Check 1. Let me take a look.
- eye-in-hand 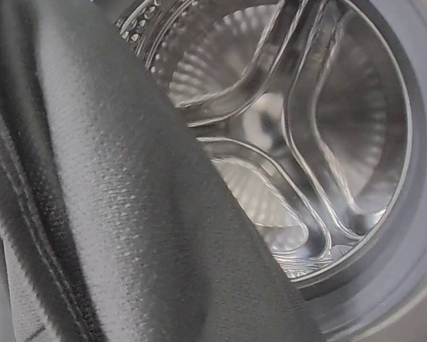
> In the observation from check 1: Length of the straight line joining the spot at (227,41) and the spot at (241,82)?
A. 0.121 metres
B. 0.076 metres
B
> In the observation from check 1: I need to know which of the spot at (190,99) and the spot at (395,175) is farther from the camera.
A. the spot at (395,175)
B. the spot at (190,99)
B
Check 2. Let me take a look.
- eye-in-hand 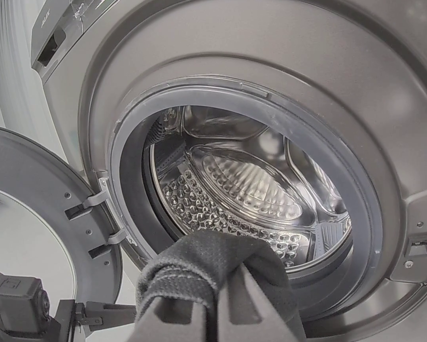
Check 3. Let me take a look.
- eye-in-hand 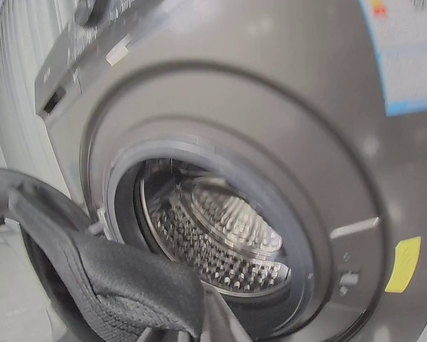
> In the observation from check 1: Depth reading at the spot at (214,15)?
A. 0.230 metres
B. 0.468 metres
B
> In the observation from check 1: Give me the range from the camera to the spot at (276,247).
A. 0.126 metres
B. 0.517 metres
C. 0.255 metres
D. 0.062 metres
B
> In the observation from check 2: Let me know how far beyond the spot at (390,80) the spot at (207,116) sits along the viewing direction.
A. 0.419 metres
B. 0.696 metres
A
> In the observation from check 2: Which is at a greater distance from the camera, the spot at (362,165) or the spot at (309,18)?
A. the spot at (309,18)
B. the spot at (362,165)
B
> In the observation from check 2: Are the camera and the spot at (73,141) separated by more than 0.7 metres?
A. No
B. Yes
A
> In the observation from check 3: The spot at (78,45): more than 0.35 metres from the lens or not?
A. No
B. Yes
A
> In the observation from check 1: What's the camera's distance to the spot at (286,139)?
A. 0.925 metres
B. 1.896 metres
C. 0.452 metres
C
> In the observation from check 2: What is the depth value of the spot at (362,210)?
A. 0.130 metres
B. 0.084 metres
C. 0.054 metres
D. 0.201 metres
A
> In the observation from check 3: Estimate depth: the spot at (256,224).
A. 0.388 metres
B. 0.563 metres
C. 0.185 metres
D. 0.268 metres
B
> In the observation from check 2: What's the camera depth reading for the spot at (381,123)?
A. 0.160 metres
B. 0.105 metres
B
